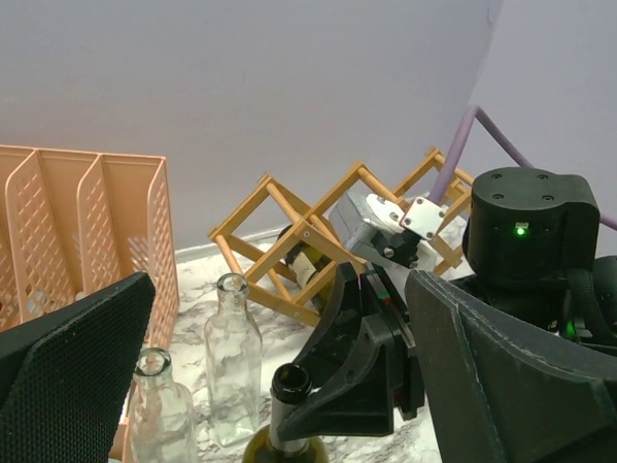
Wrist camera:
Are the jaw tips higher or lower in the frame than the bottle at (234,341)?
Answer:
In the frame, the jaw tips appear higher than the bottle at (234,341).
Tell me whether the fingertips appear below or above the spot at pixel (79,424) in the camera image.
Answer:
In the camera image, the fingertips are above the spot at pixel (79,424).
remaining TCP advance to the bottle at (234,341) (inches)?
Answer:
Still 4.5 in.
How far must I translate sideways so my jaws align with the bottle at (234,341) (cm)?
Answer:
Estimate: 5.8 cm to the left.
